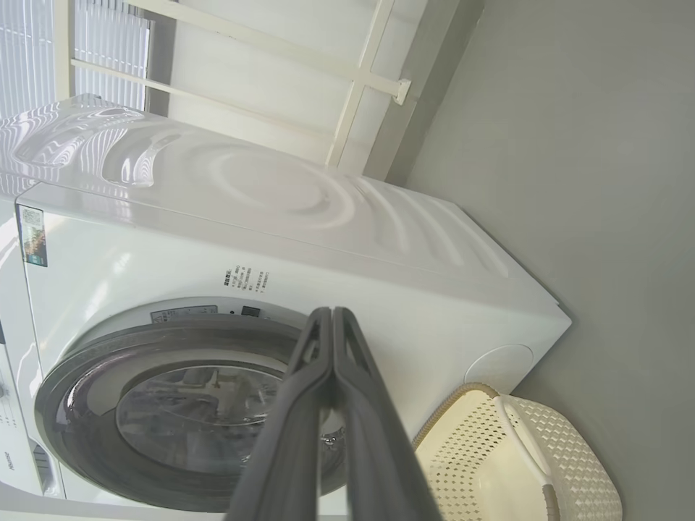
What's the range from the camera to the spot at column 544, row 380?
Its depth is about 566 mm.
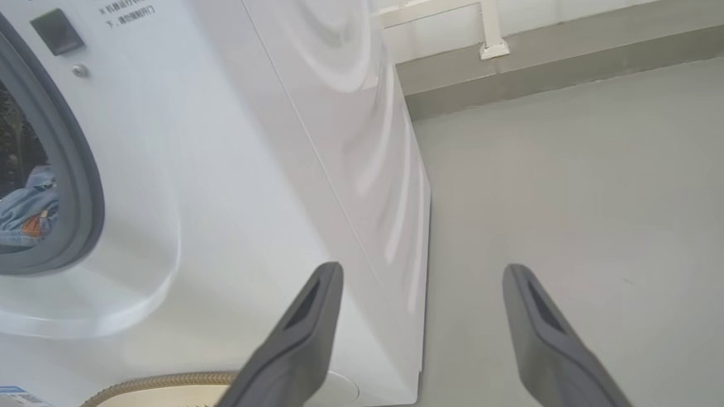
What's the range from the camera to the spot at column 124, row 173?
Its depth is about 318 mm.
